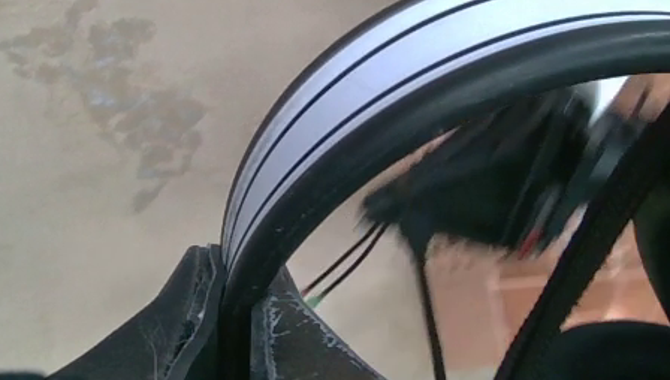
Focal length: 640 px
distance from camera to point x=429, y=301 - 60.4 centimetres
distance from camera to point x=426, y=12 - 10.7 centimetres
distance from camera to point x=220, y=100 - 56.1 centimetres
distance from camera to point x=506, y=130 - 34.6 centimetres
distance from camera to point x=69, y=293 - 44.4 centimetres
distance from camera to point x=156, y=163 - 51.0 centimetres
